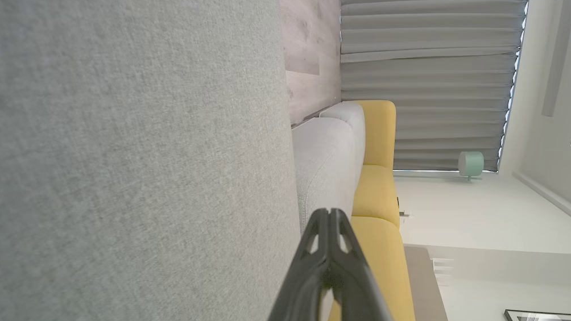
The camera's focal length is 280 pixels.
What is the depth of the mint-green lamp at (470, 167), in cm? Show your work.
True span ≈ 32.4 cm
Edge pixels: (470, 151), (470, 179)
Span in the image = 179 - 151 = 28 px
Distance from the camera = focal length × true span / span in the image = 280 × 32.4 / 28 = 324.0 cm
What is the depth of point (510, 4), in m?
2.884
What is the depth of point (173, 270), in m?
0.147
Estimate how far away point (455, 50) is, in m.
3.109
